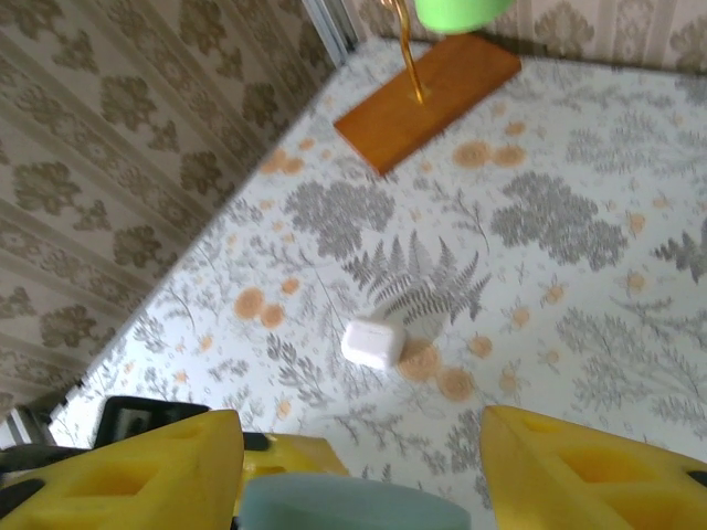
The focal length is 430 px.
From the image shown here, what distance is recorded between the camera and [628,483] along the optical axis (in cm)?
6.1

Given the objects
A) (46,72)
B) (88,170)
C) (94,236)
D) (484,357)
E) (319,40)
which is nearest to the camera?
(484,357)

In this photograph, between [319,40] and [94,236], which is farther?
[319,40]

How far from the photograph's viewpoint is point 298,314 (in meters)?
0.47

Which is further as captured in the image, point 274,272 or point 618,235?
point 274,272

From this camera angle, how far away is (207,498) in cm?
7.3

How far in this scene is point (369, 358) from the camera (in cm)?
39.3

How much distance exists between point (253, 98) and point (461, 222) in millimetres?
402

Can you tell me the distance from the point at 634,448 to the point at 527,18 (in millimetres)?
560

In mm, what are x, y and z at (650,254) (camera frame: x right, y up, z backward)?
(247, 9, -360)

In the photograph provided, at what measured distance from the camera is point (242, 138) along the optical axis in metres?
0.67

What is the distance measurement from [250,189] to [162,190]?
12.7 centimetres

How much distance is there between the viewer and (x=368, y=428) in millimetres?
382

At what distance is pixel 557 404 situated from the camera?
33.4 centimetres

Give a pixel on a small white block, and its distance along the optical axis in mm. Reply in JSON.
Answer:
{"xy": [372, 343], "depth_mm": 395}

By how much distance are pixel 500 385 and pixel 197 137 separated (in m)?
0.52

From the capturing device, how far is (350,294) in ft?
1.50

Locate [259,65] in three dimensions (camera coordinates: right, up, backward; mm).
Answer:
(-147, 299, -645)
